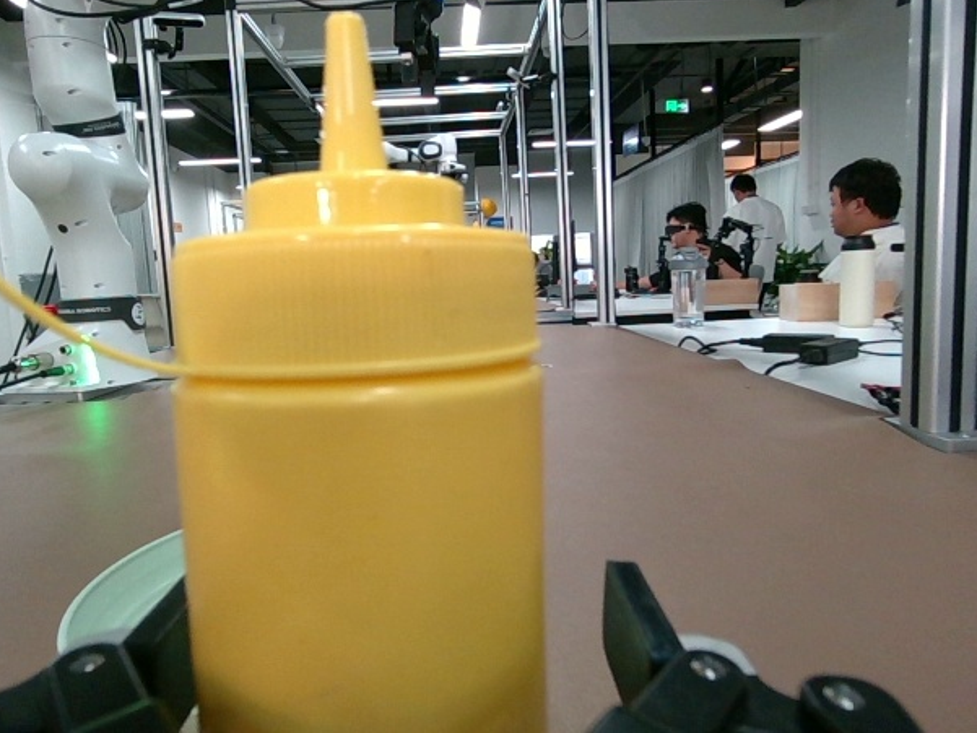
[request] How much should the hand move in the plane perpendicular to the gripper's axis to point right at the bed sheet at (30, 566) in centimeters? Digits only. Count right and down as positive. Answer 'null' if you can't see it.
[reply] null
[request] Can the camera see the yellow squeeze bottle right now? True or false?
[reply] True
[request] Do you have the mint-green plate in sight? True or false?
[reply] True
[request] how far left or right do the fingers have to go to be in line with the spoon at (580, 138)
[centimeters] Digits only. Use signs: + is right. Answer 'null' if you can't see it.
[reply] null
